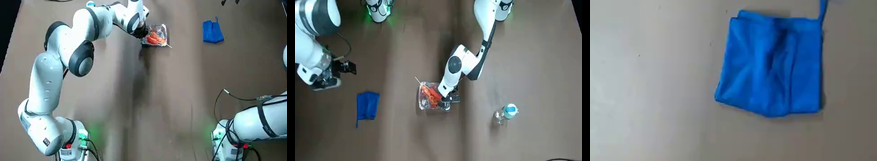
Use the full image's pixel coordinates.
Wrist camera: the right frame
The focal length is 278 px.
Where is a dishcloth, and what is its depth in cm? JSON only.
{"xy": [772, 62], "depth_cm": 41.7}
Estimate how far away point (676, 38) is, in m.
0.432
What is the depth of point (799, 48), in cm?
42.4
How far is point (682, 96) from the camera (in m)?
0.453
